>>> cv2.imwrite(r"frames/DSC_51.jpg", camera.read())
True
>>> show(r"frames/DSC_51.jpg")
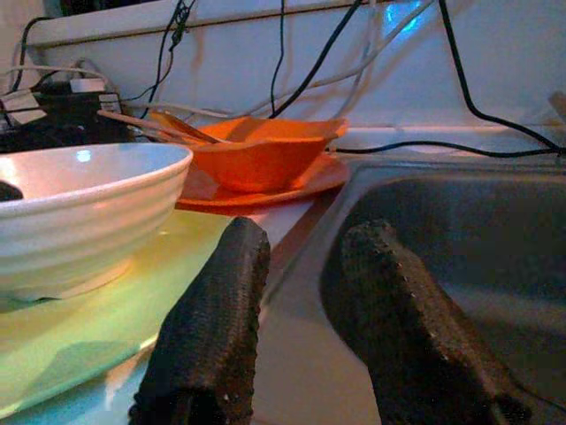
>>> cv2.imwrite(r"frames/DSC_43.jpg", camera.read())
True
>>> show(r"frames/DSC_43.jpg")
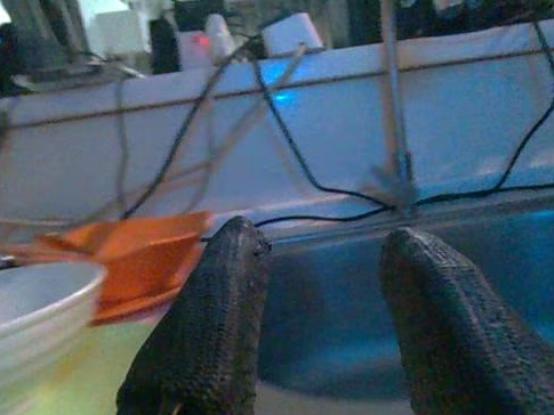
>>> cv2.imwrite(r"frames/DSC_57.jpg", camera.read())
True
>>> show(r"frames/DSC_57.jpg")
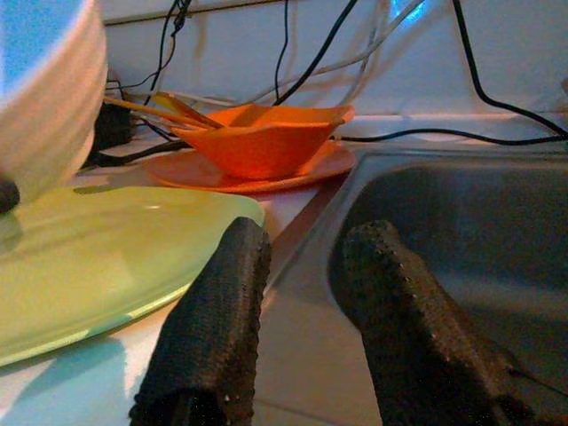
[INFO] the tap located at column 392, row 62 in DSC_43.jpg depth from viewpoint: 58.1 centimetres
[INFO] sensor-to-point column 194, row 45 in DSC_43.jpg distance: 66.3 centimetres
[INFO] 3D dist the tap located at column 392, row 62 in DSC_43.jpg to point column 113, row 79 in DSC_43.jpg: 36.0 centimetres
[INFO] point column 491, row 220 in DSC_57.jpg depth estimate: 40.3 centimetres
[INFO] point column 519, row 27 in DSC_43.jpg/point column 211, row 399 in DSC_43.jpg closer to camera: Point column 211, row 399 in DSC_43.jpg
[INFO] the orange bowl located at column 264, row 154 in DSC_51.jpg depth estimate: 31.5 centimetres
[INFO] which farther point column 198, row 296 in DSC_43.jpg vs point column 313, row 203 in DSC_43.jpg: Point column 313, row 203 in DSC_43.jpg
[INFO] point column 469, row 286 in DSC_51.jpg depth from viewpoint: 42.3 centimetres
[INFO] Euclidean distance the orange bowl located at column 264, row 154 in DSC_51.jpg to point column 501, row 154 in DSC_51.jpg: 31.9 centimetres
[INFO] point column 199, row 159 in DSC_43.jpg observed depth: 64.4 centimetres
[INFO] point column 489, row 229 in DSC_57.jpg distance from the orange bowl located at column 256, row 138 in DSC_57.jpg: 29.1 centimetres
